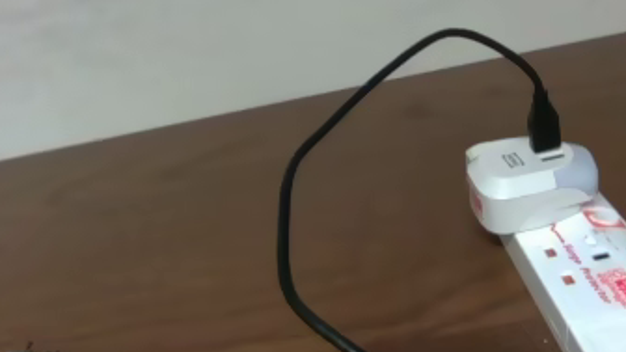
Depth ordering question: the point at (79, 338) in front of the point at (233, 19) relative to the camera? yep
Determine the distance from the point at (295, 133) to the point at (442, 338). 28.0 centimeters
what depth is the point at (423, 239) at 38.7 centimeters
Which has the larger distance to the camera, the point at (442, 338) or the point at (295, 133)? the point at (295, 133)
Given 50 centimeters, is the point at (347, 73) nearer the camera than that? nope
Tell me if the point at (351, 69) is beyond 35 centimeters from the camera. yep
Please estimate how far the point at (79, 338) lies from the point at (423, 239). 22.3 centimeters
